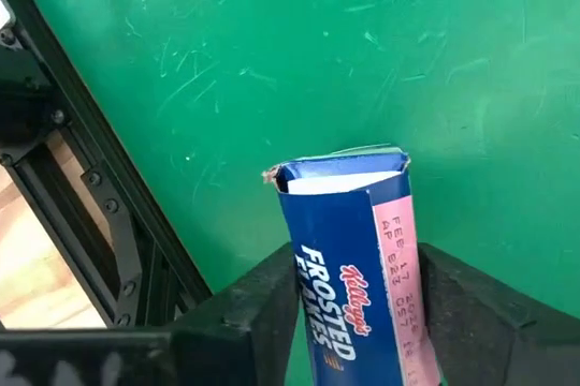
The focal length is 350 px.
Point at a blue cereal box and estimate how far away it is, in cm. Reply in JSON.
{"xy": [343, 189], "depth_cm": 8.3}
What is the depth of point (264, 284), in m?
0.08
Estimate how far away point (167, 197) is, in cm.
23.9
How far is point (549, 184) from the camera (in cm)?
19.8
